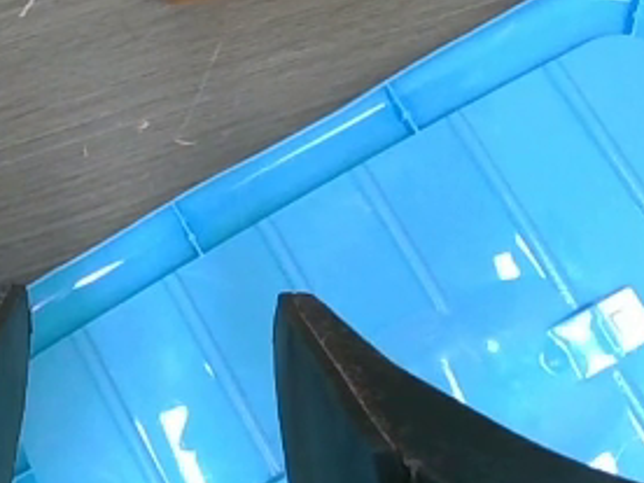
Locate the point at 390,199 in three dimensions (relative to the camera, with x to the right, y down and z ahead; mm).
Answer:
(25, -16, 359)

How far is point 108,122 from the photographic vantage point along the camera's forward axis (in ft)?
1.191

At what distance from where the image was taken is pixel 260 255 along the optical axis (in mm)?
354

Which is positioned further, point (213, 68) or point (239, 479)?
point (213, 68)

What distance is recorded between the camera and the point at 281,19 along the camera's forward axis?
37.1 cm

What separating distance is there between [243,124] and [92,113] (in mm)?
62

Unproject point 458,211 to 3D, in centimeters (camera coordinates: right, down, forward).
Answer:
(5.0, -1.2, 35.8)

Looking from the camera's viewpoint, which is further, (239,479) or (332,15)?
(332,15)

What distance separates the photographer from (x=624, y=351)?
0.353 metres

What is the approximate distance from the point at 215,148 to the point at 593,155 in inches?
5.60

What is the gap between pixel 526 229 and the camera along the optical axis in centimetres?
35.8

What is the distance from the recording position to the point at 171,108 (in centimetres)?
36.5

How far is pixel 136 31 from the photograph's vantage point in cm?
36.7

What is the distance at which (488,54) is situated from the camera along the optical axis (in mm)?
367

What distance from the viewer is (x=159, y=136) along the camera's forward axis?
36.4 cm

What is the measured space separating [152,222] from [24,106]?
0.245ft

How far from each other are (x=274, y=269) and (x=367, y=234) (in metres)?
0.038

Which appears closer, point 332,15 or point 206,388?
point 206,388

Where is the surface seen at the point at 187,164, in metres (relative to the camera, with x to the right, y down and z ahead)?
(-0.054, -0.031, 0.363)

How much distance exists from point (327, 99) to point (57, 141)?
0.363 ft

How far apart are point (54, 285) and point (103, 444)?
0.063 m
